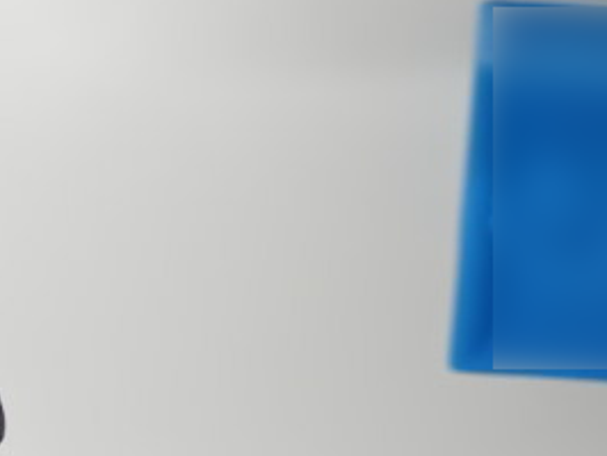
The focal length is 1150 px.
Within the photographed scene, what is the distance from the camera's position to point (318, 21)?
8.83 inches

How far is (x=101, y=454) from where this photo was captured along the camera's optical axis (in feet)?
0.880

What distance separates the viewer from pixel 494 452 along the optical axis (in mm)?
254

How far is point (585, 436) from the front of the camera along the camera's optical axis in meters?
0.250

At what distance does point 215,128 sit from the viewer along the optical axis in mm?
236

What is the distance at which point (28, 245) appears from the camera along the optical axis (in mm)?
252

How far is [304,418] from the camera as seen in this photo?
0.846 feet

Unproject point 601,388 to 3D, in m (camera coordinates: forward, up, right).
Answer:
(0.245, -0.035, 0.063)

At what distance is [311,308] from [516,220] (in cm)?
7.8

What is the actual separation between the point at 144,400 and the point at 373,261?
0.194 feet

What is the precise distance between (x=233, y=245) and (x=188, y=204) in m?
0.013

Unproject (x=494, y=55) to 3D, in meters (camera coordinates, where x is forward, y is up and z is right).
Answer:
(0.197, 0.030, 0.033)

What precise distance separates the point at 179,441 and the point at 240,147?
69mm

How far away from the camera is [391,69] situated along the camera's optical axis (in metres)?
0.226

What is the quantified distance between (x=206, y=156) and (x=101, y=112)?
0.022m

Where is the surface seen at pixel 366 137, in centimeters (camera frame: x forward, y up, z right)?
(23.2, 1.8, 1.2)

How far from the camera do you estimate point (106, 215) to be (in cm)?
24.7
